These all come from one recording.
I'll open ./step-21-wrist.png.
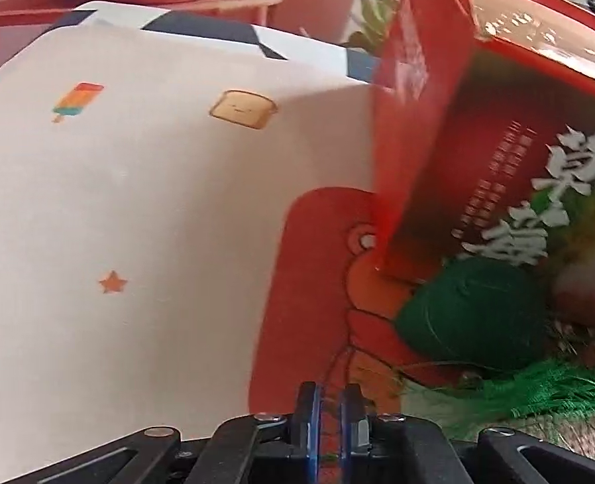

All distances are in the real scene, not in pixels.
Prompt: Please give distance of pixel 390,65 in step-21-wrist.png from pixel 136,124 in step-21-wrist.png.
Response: 17.6 cm

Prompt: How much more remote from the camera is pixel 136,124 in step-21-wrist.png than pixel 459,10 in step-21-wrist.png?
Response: 11.9 cm

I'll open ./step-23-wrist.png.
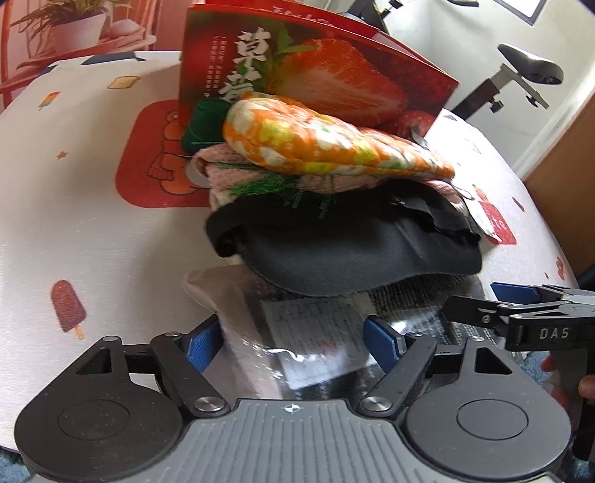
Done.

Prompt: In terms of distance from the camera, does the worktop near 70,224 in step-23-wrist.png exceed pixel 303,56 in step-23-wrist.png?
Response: no

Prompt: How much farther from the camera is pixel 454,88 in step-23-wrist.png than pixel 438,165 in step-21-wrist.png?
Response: 7.9 cm

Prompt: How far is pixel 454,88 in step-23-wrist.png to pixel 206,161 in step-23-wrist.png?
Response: 30.3 cm

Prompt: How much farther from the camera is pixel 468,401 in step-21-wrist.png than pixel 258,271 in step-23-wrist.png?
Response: 7.0 cm

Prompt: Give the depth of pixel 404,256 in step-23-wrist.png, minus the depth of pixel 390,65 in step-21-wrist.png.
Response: -15.8 cm

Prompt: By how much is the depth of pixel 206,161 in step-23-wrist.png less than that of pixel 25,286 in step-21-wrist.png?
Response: 3.5 cm

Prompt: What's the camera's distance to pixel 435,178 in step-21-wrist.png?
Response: 19.6 cm

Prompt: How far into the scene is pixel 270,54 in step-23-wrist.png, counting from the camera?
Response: 21.5 cm

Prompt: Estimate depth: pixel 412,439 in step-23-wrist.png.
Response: 4.5 cm

